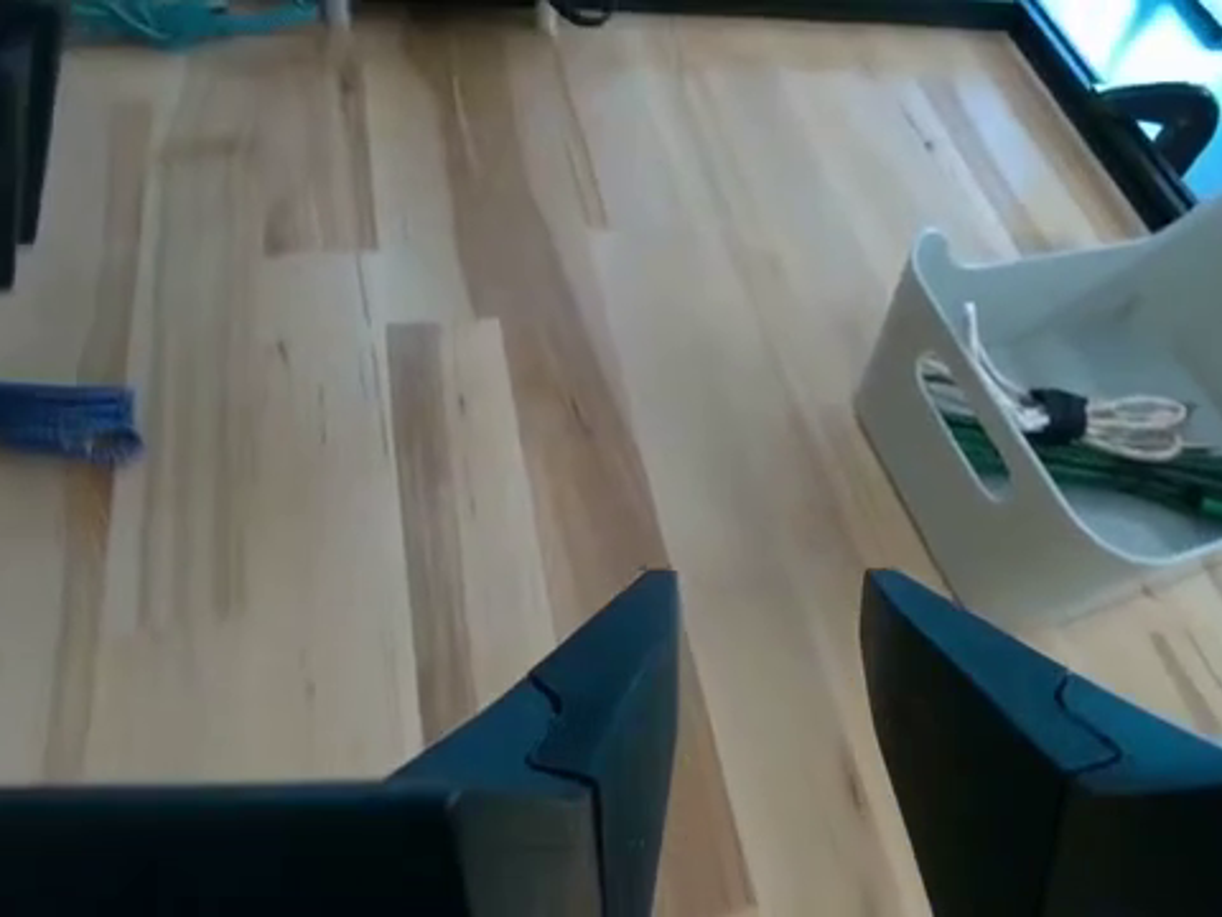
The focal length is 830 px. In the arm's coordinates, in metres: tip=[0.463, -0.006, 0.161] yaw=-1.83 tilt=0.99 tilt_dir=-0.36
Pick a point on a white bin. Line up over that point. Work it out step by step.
White bin: at (1141, 317)
Going straight down, the gripper lands at: (651, 848)
Gap right in the image ~ 0.229 m
Gap up in the image ~ 0.241 m
Image right, in the arm's axes = (cos(yaw), sin(yaw)) = (cos(-1.83), sin(-1.83)) = (-0.256, -0.967)
Image up, in the arm's axes = (-sin(yaw), cos(yaw)) = (0.967, -0.256)
Move = gap right * image right + gap up * image up = 0.229 * (-0.256, -0.967) + 0.241 * (0.967, -0.256) = (0.174, -0.283) m
New position = tip + move = (0.463, -0.006) + (0.174, -0.283) = (0.637, -0.289) m
Length of the move = sqrt(0.174**2 + (-0.283)**2) = 0.332 m
Lined up to begin with (within 0.02 m)? 0.332 >= 0.02, so no
